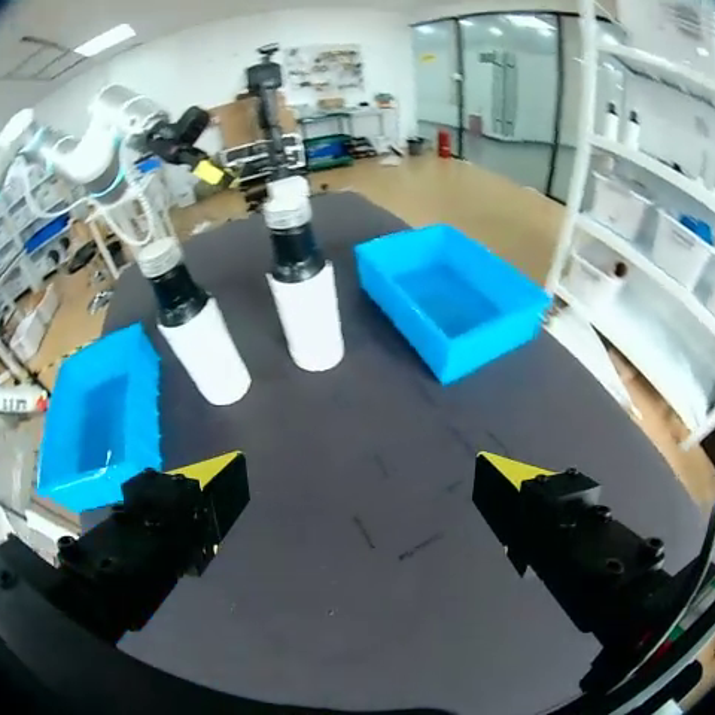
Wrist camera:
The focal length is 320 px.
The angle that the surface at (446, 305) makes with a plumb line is 89 deg.
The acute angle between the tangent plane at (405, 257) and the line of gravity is 6 deg.
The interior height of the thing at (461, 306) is 7 cm.
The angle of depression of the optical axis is 49 deg.
